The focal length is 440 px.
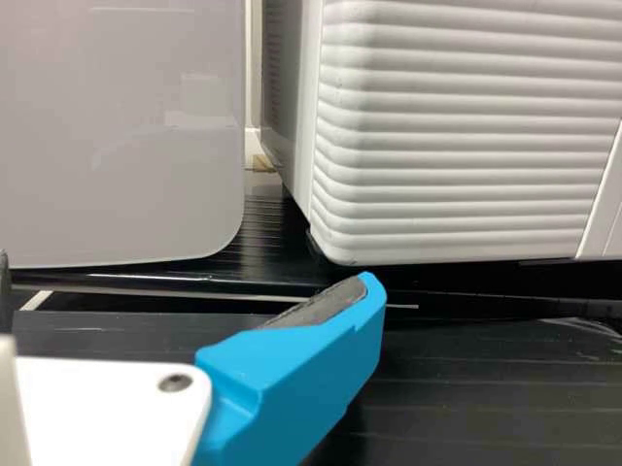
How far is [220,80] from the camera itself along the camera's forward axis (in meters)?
0.248

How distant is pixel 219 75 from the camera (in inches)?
9.70

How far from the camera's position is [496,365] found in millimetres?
244

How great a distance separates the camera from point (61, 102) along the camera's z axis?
237 mm

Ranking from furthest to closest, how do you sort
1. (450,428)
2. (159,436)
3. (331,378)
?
(450,428), (331,378), (159,436)

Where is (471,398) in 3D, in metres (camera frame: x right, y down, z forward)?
(0.080, 0.082, 0.218)

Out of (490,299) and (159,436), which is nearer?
(159,436)

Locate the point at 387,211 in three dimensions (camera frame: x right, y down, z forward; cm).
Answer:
(4.2, -1.2, 24.1)

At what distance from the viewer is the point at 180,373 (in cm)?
8.0

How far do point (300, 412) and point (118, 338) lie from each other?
18.3 centimetres

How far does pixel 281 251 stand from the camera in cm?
33.8

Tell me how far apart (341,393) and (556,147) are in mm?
198

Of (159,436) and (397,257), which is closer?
(159,436)

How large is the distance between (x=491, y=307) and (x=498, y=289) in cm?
1.5

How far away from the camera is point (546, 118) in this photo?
0.231 meters

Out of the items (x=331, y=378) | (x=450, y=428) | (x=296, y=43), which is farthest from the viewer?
(x=296, y=43)

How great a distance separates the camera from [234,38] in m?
0.241

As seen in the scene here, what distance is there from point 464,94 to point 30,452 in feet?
0.721

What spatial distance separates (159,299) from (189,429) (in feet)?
0.794

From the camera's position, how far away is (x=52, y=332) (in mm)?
247

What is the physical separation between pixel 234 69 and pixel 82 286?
169 mm

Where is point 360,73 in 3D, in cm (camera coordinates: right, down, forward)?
(2.3, -7.5, 20.6)
